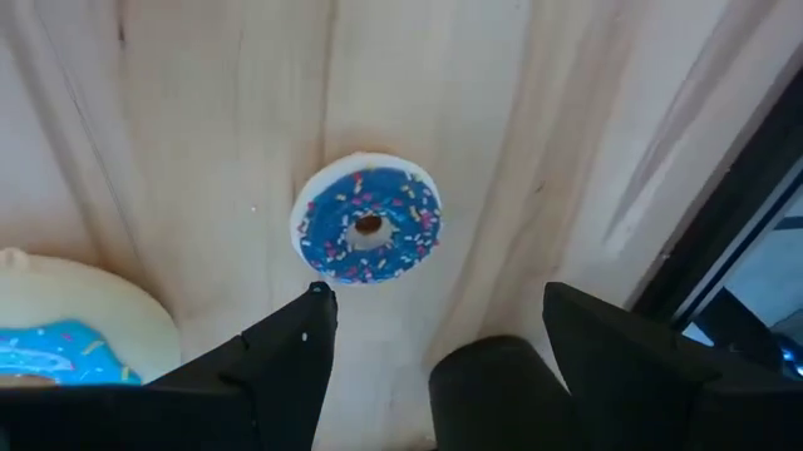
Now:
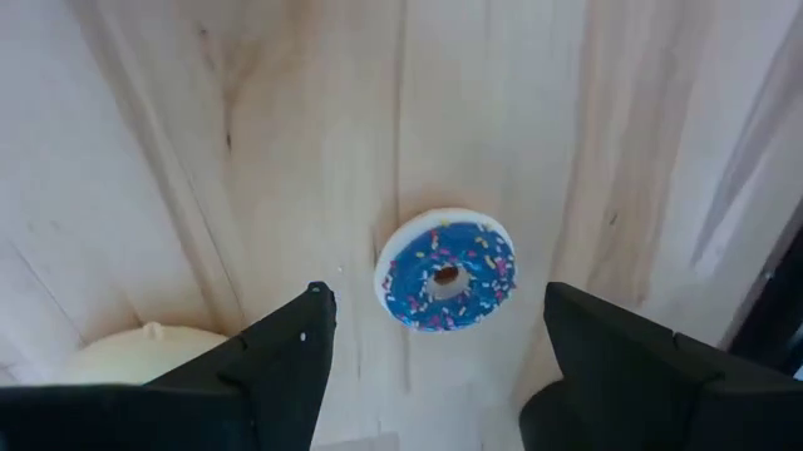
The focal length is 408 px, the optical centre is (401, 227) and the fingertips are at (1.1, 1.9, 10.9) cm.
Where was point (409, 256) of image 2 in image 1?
[330, 199]
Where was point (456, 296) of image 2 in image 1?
[376, 248]
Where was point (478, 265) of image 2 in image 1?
[402, 216]
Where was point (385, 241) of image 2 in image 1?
[305, 181]
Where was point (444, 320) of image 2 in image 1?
[362, 271]
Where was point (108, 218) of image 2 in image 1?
out of view
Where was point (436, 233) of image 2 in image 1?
[360, 177]
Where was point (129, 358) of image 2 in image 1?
out of view
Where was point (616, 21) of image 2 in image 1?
out of view
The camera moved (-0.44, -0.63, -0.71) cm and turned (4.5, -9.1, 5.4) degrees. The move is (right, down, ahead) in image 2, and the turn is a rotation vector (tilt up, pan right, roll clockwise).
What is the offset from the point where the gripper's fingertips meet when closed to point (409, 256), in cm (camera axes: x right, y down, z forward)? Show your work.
Match in image 1: (330, 199)
Lens distortion: small
Corrected for the turn = (330, 199) rotated by (-4.5, 9.1, -5.4) degrees = (395, 235)
Disparity in y = 235 - 256 = -21 px
Pixels from centre = 235 - 227 = 8 px
Depth = (focal length * move down - pixels from centre * move ahead) / disparity = (408 * (-0.63) - 8 * (-0.71)) / (-21) = (-257.04 - (-5.68)) / (-21) = -251.36 / (-21) = 12.0 cm
Right of the camera = (x - centre x) * depth / focal length = (409 - 401) * 12.0 / 408 = 0.2 cm
Down from the camera = (y - centre y) * depth / focal length = (256 - 227) * 12.0 / 408 = 0.9 cm
Offset = (right, down, depth) - fingertips = (0.2, 0.9, 12.0) - (1.1, 1.9, 10.9) = (-0.9, -1.0, 1.1) cm
Would the fingertips close on that exact spot? maybe
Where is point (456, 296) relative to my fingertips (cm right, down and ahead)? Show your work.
Match in image 1: (376, 248)
Lens distortion: small
Corrected for the turn = (376, 248) rotated by (-4.5, 9.1, -5.4) degrees = (445, 280)
Disparity in y = 280 - 296 = -16 px
Pixels from centre = 280 - 227 = 53 px
Depth = (focal length * move down - pixels from centre * move ahead) / disparity = (408 * (-0.63) - 53 * (-0.71)) / (-16) = (-257.04 - (-37.63)) / (-16) = -219.41 / (-16) = 13.7 cm
Right of the camera = (x - centre x) * depth / focal length = (456 - 401) * 13.7 / 408 = 1.8 cm
Down from the camera = (y - centre y) * depth / focal length = (296 - 227) * 13.7 / 408 = 2.3 cm
Offset = (right, down, depth) - fingertips = (1.8, 2.3, 13.7) - (1.1, 1.9, 10.9) = (0.7, 0.4, 2.8) cm
Would the fingertips close on that exact spot? no
